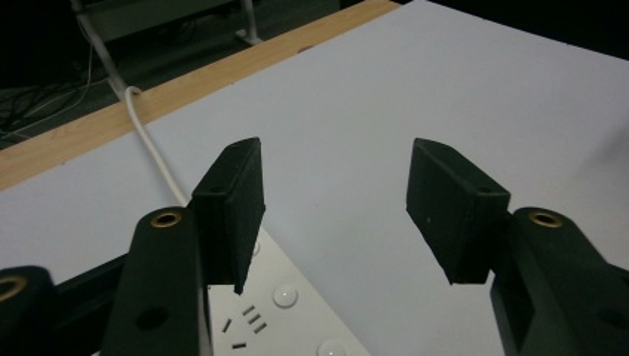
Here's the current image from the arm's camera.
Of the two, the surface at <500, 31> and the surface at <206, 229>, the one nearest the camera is the surface at <206, 229>.
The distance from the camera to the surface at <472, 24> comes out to 0.51m.
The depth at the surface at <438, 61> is 0.44m.
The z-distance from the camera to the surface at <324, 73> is 0.42m.
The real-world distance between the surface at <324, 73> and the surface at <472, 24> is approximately 0.28m.
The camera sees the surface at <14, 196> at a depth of 0.29m.
